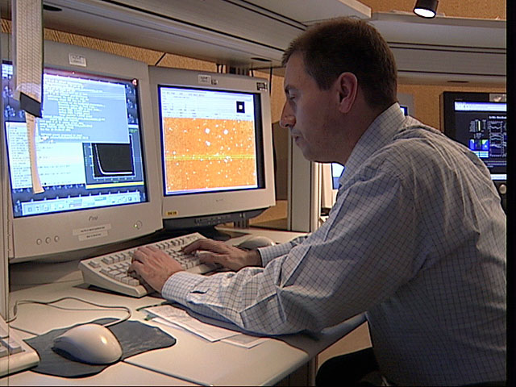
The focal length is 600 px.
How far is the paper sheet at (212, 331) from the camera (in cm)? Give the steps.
Edges: (146, 307), (255, 346)
Actual span ~ 18.4 cm
Apparent span = sqrt((255 - 146)**2 + (346 - 307)**2) = 116 px
Distance from the camera = focal length * actual span / apparent span = 600 * 18.4 / 116 = 95.2 cm
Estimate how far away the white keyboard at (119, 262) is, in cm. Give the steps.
Edges: (79, 268), (204, 236)
Actual span ~ 25.3 cm
Apparent span = sqrt((204 - 79)**2 + (268 - 236)**2) = 129 px
Distance from the camera = focal length * actual span / apparent span = 600 * 25.3 / 129 = 117.7 cm
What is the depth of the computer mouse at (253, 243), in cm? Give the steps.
Edges: (237, 247), (271, 239)
Actual span ~ 8.7 cm
Apparent span = sqrt((271 - 237)**2 + (247 - 239)**2) = 35 px
Distance from the camera = focal length * actual span / apparent span = 600 * 8.7 / 35 = 149.1 cm
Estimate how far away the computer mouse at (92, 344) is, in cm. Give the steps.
Edges: (54, 340), (122, 354)
Actual span ~ 9.4 cm
Apparent span = sqrt((122 - 54)**2 + (354 - 340)**2) = 69 px
Distance from the camera = focal length * actual span / apparent span = 600 * 9.4 / 69 = 81.7 cm
